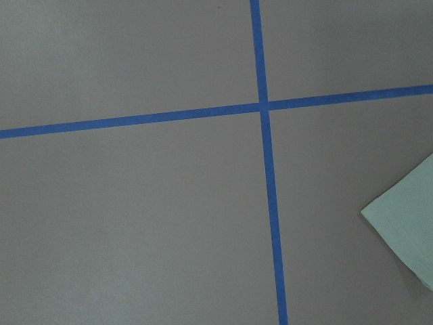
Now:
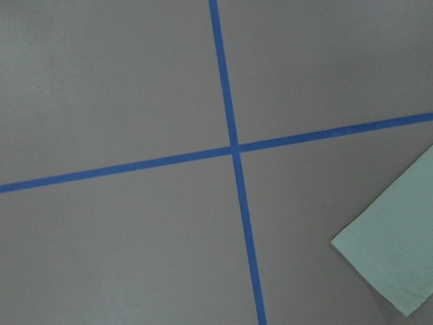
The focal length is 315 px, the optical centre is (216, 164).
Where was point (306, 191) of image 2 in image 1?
[338, 156]
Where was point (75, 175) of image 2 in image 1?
[87, 125]
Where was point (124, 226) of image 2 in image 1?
[138, 183]
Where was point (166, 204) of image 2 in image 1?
[185, 162]
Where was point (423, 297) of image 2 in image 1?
out of view
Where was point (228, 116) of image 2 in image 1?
[258, 69]
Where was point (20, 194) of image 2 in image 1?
[26, 143]
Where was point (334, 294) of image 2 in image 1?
[359, 266]
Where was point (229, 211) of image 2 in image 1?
[252, 173]
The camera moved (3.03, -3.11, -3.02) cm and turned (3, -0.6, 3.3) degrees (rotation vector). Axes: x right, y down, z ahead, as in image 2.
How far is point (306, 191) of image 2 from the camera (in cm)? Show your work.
Same point in image 1: (338, 156)
Lens distortion: small
Corrected for the turn = (338, 156) rotated by (-3, 0.6, -3.3) degrees = (342, 165)
Parallax in x = 342 − 306 = 36 px
Pixels from centre = 342 − 216 = 126 px
Depth = (focal length × move right − pixels from centre × move ahead) ÷ parallax = (315 × 3.03 − 126 × (-3.02)) ÷ 36 = (954.45 − (-380.52)) ÷ 36 = 1334.97 ÷ 36 = 37.1 cm
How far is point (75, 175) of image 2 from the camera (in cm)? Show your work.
Same point in image 1: (87, 125)
Lens distortion: small
Corrected for the turn = (87, 125) rotated by (-3, 0.6, -3.3) degrees = (90, 149)
Parallax in y = 149 − 175 = -26 px
Pixels from centre = 149 − 164 = -15 px
Depth = (focal length × move down − pixels from centre × move ahead) ÷ parallax = (315 × (-3.11) − (-15) × (-3.02)) ÷ (-26) = (-979.65 − 45.3) ÷ (-26) = -1024.95 ÷ (-26) = 39.4 cm
